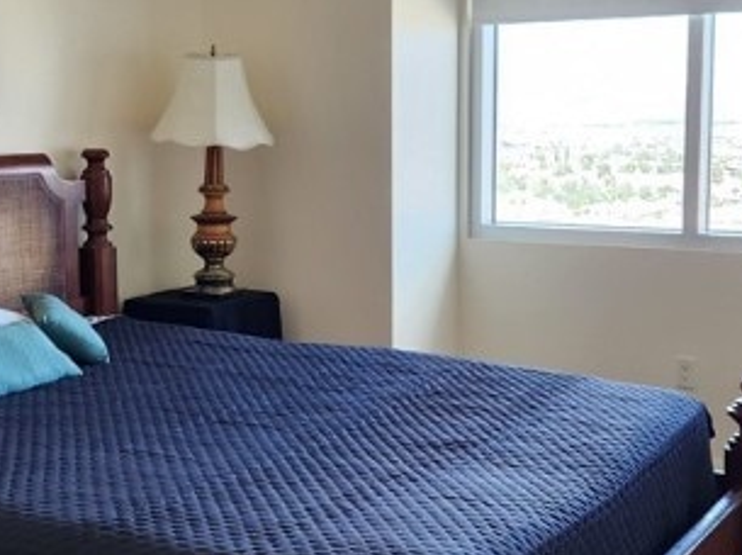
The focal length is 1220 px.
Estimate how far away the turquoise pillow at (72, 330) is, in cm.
346.8
